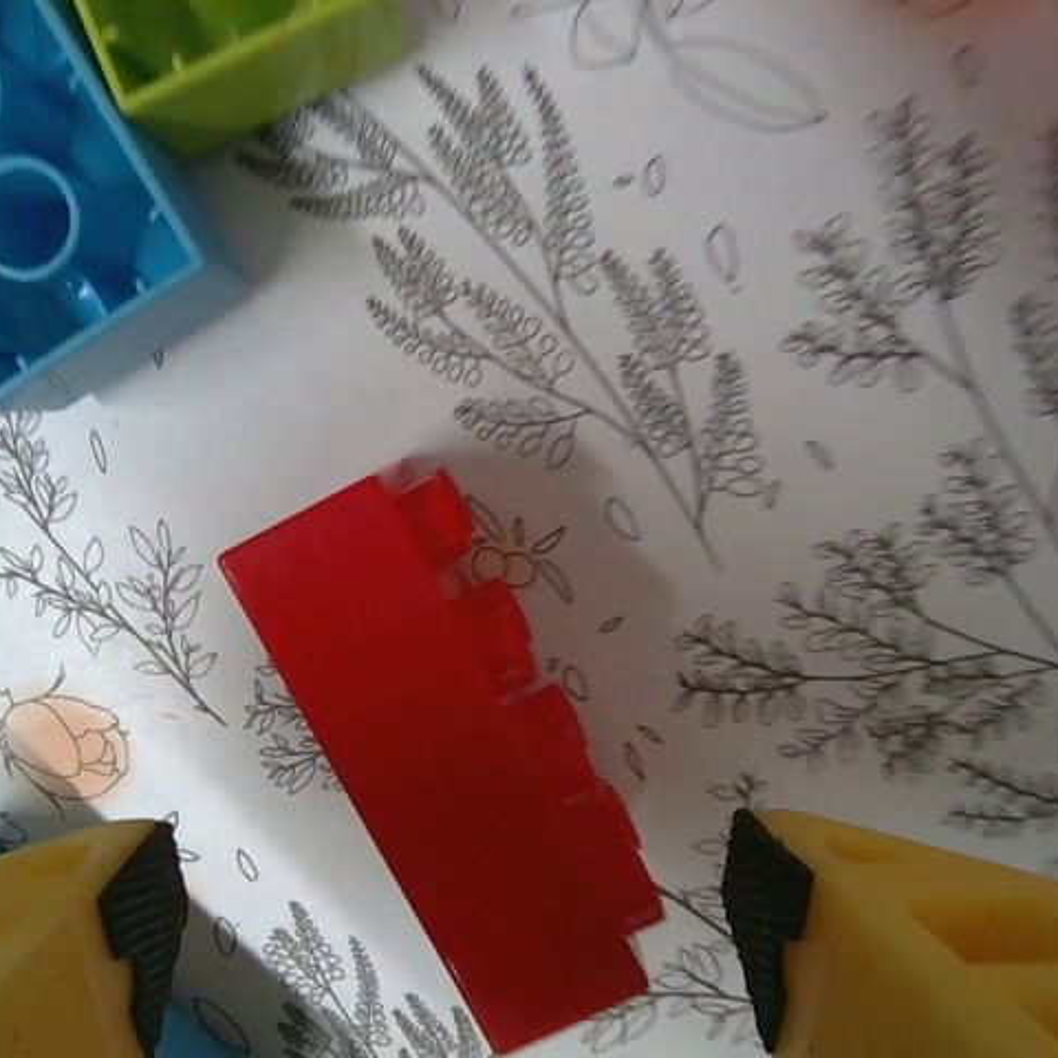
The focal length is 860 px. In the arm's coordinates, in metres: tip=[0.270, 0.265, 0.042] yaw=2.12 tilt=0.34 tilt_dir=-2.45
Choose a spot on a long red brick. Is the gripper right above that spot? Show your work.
Long red brick: at (437, 816)
Where the gripper would land: (453, 856)
Gap right in the image ≈ -0.001 m
Gap up in the image ≈ 0.005 m
Image right, in the arm's axes = (cos(yaw), sin(yaw)) = (cos(2.12), sin(2.12)) = (-0.522, 0.853)
Image up, in the arm's axes = (-sin(yaw), cos(yaw)) = (-0.853, -0.522)
Move = gap right × image right + gap up × image up = -0.001 × (-0.522, 0.853) + 0.005 × (-0.853, -0.522) = (-0.004, -0.003) m
Goal = tip + move = (0.270, 0.265) + (-0.004, -0.003) = (0.266, 0.262) m
Length of the move = √((-0.004)² + (-0.003)²) = 0.005 m
Lined up (within 0.02 m)? 0.005 < 0.02, so yes
